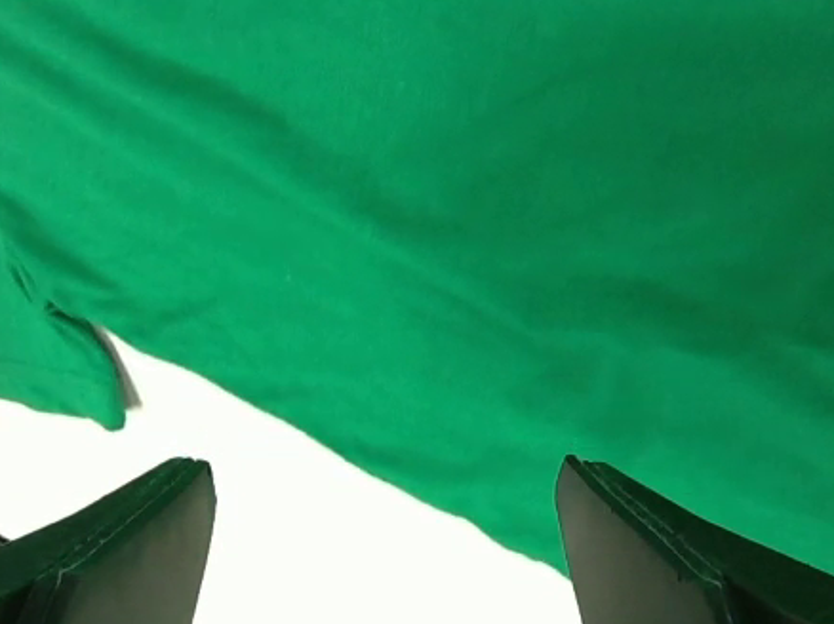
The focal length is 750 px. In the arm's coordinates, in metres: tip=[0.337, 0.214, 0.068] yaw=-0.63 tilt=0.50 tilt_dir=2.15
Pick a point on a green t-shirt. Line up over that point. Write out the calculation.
Green t-shirt: pixel (494, 198)
Where the gripper would land: (486, 302)
Offset right in the picture ≈ -0.001 m
Offset up in the picture ≈ 0.029 m
Picture right, in the arm's axes = (cos(yaw), sin(yaw)) = (cos(-0.63), sin(-0.63)) = (0.808, -0.589)
Picture up, in the arm's axes = (-sin(yaw), cos(yaw)) = (0.589, 0.808)
Move = offset right · picture right + offset up · picture up = -0.001 · (0.808, -0.589) + 0.029 · (0.589, 0.808) = (0.016, 0.024) m
Target = tip + move = (0.337, 0.214) + (0.016, 0.024) = (0.353, 0.238) m
Distance to move = √(0.016² + 0.024²) = 0.029 m
Lined up already (within 0.02 m)? 0.029 ≥ 0.02, so no
